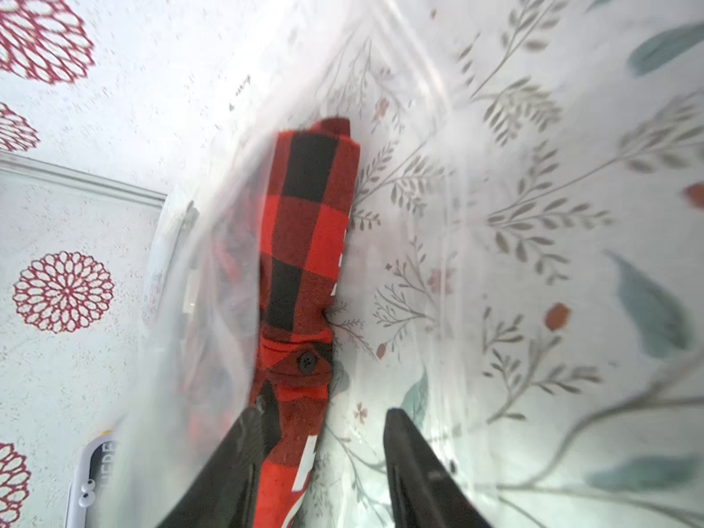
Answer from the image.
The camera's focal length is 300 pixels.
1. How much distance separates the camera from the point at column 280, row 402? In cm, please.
17.8 cm
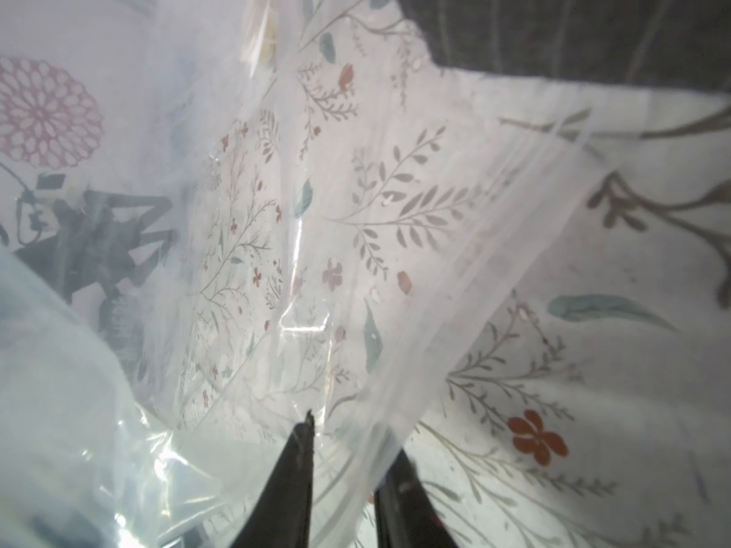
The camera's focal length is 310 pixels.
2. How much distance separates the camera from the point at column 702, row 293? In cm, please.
7.2 cm
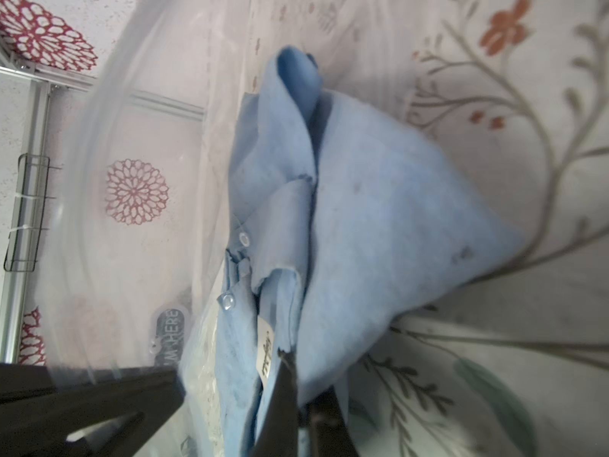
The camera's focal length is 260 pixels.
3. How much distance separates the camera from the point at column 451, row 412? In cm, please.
8.3 cm
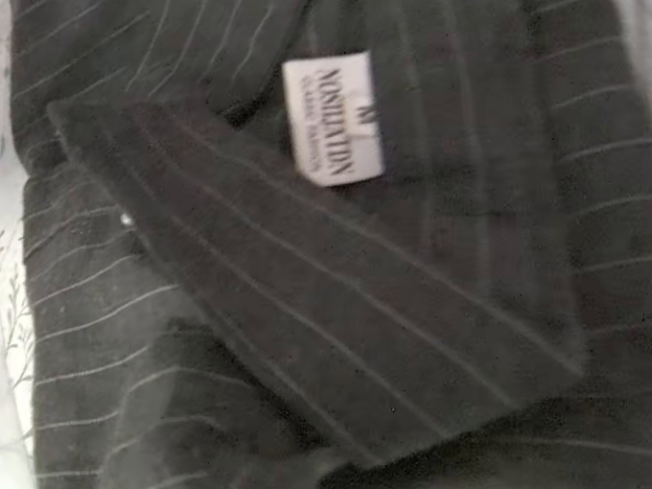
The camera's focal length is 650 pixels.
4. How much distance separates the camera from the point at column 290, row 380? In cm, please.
12.8 cm
